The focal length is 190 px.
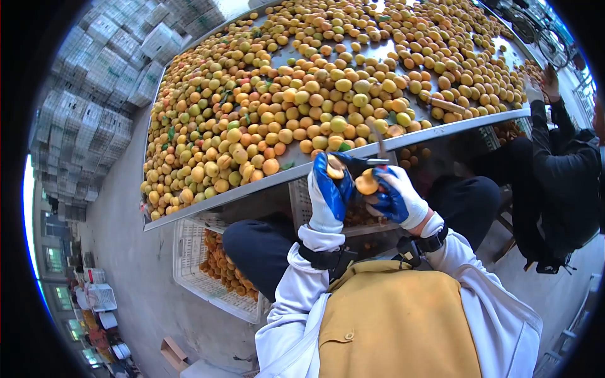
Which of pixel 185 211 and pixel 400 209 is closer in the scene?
pixel 400 209

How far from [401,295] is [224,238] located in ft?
1.297

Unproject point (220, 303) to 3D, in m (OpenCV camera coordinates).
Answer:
(-0.420, 0.483, 0.649)

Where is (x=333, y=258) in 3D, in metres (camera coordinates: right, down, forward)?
(0.027, 0.125, 0.343)

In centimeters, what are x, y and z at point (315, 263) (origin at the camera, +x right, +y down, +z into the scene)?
(-0.5, 13.0, 33.1)

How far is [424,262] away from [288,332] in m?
0.322

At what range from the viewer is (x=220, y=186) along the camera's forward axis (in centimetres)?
51.2

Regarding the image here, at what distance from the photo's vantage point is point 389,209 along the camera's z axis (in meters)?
0.337

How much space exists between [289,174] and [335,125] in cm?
16.4

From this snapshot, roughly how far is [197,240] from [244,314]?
47.9cm

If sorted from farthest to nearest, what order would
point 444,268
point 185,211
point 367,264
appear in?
point 185,211
point 367,264
point 444,268

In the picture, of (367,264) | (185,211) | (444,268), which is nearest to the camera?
(444,268)

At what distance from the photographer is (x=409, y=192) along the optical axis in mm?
305

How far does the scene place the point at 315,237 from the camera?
0.326 metres

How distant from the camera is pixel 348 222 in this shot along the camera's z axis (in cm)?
78.7

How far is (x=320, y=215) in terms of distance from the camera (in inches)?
12.70

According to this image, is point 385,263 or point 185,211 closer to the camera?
point 385,263

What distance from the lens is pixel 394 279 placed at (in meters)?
0.294

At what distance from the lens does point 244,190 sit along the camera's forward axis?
481 millimetres

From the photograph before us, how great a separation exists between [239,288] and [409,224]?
81.1cm

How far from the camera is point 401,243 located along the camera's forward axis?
0.336m

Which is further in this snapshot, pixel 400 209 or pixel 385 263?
pixel 385 263

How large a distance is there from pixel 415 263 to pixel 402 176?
179 mm
